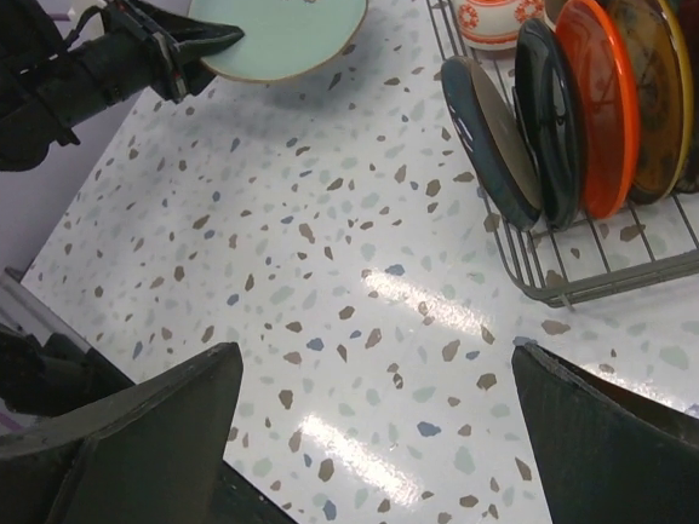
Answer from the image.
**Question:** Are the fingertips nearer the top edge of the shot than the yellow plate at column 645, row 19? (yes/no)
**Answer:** No.

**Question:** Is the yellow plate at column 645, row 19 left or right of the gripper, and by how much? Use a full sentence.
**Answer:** For the fingers to line up with the yellow plate at column 645, row 19, the hand should shift 15.3 centimetres to the right.

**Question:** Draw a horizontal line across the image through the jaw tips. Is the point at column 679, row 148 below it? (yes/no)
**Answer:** No.

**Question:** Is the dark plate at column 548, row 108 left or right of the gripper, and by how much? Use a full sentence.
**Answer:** For the fingers to line up with the dark plate at column 548, row 108, the hand should shift 11.2 centimetres to the right.

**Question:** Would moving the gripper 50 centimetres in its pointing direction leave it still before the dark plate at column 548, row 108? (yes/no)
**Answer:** no

